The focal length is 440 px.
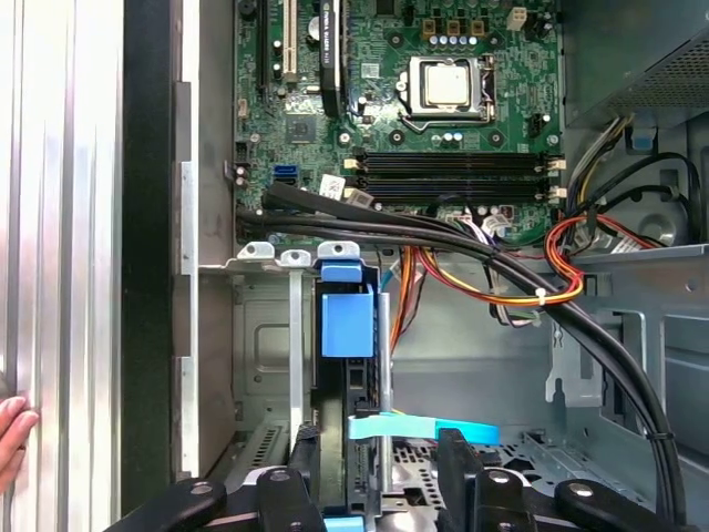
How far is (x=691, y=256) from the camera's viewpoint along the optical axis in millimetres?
207

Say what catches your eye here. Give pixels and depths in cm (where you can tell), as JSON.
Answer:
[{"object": "green motherboard", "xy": [422, 122], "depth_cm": 32.7}, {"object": "light-blue ribbon cable", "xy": [427, 428]}]

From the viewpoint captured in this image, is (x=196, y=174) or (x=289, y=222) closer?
(x=196, y=174)

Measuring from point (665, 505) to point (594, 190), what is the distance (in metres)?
0.22

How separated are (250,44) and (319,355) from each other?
25.6 centimetres

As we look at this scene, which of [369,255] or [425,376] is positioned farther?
[425,376]

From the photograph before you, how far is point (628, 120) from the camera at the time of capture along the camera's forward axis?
12.49 inches

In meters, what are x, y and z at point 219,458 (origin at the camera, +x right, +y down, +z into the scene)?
(-0.085, 0.117, 0.273)

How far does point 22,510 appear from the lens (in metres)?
0.33

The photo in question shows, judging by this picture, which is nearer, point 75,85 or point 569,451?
point 569,451

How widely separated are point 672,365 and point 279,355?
0.27 m

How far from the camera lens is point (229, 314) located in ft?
1.05

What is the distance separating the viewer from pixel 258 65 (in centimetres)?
31.8

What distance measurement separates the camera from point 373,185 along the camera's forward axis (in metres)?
0.32

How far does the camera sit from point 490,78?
32.7 centimetres

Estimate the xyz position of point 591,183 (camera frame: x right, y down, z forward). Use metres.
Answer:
(0.181, -0.067, 0.333)

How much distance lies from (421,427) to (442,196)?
0.613 ft

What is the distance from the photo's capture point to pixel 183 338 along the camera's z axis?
0.553 ft
